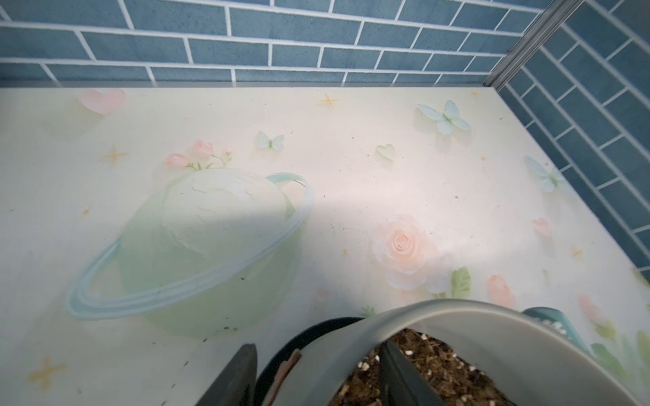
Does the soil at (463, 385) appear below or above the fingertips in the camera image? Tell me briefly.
The soil at (463, 385) appears below the fingertips in the camera image.
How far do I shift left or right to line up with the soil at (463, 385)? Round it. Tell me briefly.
Roughly 11 cm to the right.
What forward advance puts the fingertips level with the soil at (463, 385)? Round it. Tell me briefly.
Close to 3 cm.
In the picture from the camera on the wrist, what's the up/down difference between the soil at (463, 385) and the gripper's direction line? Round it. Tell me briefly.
Looks like 9 cm down.
